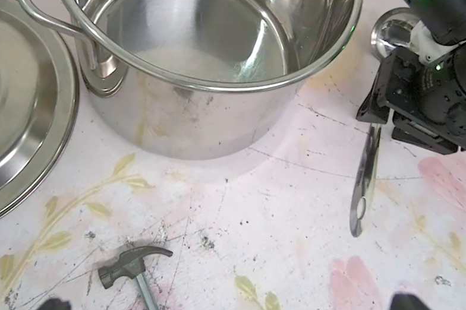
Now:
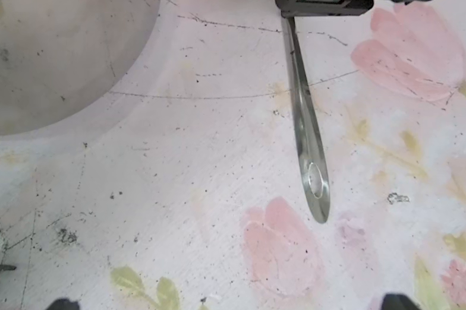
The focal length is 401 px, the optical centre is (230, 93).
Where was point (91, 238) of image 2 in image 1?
[223, 249]
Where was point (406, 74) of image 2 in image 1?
[456, 189]
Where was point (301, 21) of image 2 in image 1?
[385, 131]
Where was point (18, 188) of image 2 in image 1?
[178, 199]
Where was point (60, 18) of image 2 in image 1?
[276, 99]
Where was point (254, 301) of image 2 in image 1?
out of view
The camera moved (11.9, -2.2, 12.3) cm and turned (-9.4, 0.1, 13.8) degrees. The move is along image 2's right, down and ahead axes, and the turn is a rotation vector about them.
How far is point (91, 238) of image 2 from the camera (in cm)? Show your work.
In image 1: (223, 249)
Lens distortion: small, but non-square pixels can throw off triangulation
Depth by eye ~ 28.6 cm
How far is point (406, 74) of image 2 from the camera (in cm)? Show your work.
In image 1: (456, 189)
Lens distortion: small, but non-square pixels can throw off triangulation
Depth by eye ~ 35.8 cm
